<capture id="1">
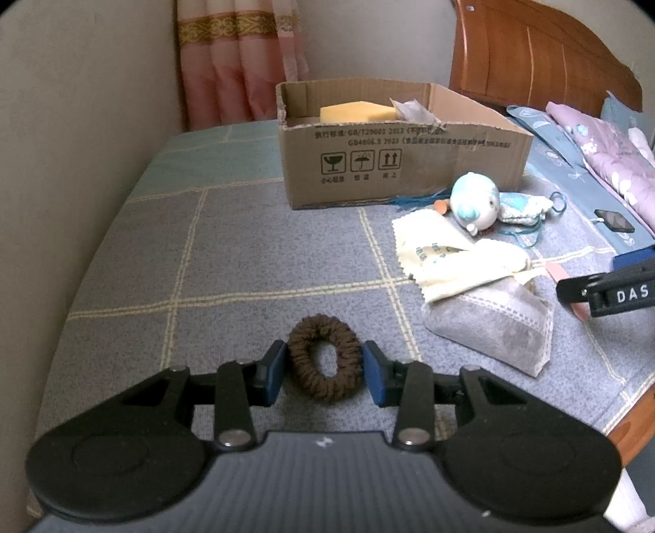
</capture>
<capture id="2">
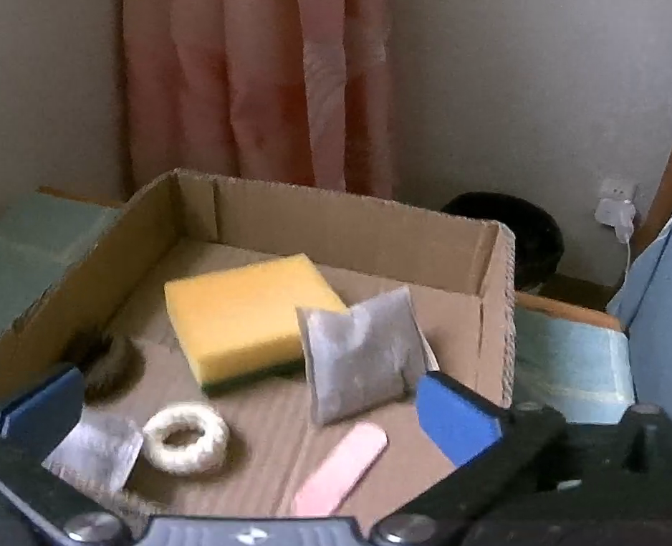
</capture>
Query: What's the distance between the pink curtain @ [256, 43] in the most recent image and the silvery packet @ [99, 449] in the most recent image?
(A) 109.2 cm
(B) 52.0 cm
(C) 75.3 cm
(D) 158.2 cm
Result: B
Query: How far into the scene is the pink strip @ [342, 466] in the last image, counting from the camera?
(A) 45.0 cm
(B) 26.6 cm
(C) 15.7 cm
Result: B
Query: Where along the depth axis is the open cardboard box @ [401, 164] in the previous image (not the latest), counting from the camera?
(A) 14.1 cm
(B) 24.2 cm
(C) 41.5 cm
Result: B
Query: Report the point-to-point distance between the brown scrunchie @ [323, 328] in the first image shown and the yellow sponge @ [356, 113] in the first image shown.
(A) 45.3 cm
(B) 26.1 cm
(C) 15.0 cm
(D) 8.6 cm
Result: B
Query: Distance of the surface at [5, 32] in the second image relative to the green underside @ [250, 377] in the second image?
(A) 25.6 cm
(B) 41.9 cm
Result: B
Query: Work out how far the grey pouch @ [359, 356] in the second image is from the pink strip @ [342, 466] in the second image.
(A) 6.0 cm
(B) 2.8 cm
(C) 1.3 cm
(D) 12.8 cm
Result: A
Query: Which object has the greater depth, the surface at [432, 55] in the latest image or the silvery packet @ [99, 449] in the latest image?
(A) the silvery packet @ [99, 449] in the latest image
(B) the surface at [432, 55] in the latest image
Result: B
